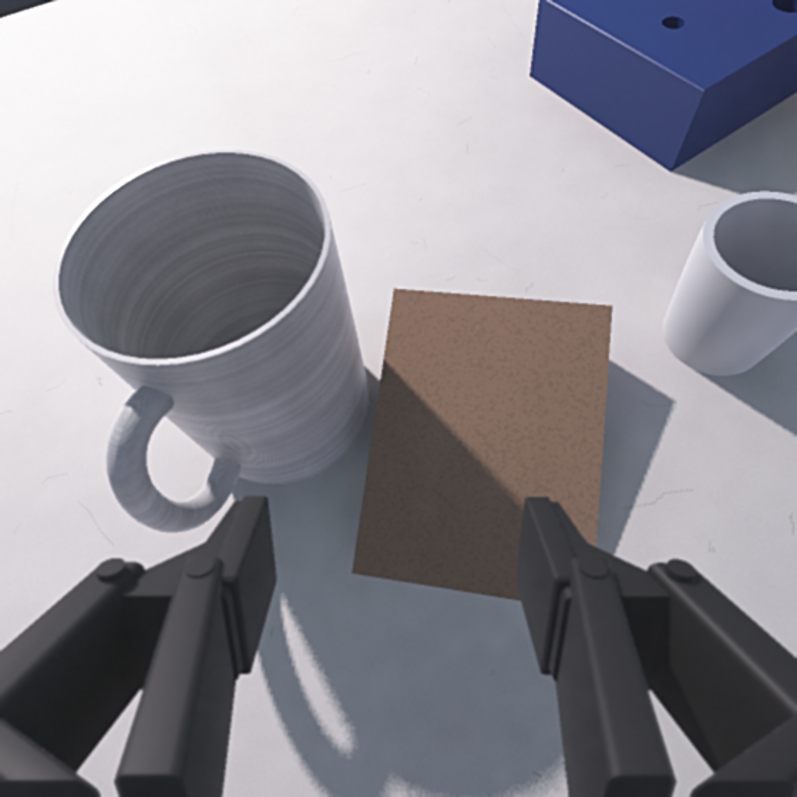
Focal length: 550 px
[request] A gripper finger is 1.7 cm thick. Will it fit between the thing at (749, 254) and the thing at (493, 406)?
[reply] Yes
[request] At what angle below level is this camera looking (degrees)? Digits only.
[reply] 62
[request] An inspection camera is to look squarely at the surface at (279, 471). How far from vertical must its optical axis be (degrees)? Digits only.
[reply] 88
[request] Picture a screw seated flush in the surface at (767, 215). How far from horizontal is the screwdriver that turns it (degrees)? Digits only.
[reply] 2
